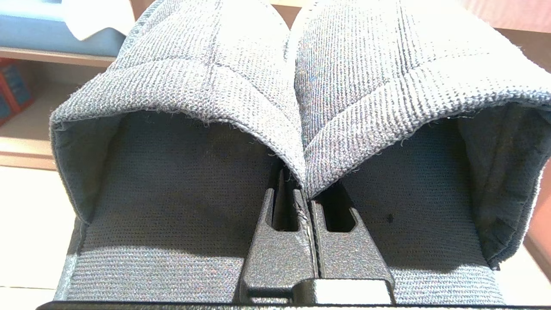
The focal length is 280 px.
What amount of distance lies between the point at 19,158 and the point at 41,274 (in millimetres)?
464

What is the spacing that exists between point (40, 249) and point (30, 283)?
0.10 metres

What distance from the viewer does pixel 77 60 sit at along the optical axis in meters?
0.71

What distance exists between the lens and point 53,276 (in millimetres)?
709

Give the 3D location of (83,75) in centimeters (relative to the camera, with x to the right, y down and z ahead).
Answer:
(-88.3, -36.5, 125.2)

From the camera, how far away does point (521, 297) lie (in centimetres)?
76.8

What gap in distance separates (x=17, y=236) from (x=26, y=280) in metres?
0.16

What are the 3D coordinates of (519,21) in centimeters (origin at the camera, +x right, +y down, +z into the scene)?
(54.8, -30.3, 62.8)

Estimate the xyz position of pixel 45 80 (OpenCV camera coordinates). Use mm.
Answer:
(-1044, -339, 1241)

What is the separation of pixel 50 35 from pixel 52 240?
1.816 feet

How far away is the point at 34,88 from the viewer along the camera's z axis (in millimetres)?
1150

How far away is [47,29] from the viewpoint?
0.70 m

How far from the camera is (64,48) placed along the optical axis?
724 mm

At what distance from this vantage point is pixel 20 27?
69.7cm

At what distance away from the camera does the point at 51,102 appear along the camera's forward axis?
3.775 feet

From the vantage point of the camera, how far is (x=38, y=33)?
0.70 m

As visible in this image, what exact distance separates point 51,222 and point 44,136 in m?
0.36

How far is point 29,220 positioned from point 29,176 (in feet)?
0.68
